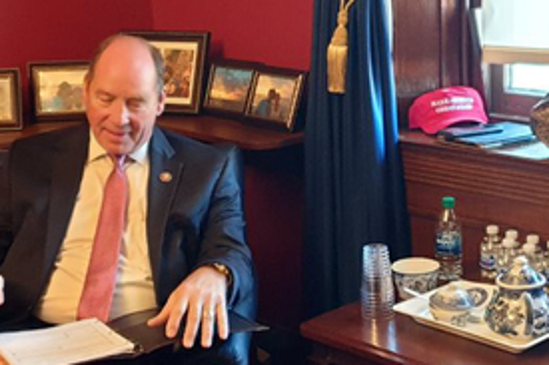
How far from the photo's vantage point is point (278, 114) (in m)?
3.21

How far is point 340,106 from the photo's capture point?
2950 mm

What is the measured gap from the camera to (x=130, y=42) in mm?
2628

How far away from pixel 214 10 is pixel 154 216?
1111 millimetres

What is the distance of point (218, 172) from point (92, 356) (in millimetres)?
686

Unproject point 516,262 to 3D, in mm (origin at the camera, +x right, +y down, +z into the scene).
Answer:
(494, 162, 2248)

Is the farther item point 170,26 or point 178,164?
point 170,26

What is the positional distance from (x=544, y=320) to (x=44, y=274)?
1.15 meters

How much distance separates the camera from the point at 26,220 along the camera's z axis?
8.81 feet

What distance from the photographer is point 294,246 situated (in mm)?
3504

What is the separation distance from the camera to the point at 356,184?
9.56 ft

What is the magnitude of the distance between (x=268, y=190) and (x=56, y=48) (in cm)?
80

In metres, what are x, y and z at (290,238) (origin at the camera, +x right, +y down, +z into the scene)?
(0.05, 0.17, 3.50)

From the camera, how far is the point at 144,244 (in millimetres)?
2654

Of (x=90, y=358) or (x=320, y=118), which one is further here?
(x=320, y=118)

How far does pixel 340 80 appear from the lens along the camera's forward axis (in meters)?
2.88

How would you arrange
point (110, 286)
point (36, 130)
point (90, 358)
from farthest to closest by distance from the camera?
1. point (36, 130)
2. point (110, 286)
3. point (90, 358)

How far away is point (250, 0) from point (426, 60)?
25.3 inches

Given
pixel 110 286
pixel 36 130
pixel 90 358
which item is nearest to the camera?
pixel 90 358

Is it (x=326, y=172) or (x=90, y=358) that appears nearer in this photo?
(x=90, y=358)

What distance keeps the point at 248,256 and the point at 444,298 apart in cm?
53

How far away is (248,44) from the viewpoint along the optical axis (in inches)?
137

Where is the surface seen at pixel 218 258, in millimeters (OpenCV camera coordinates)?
(-128, 176, 2597)
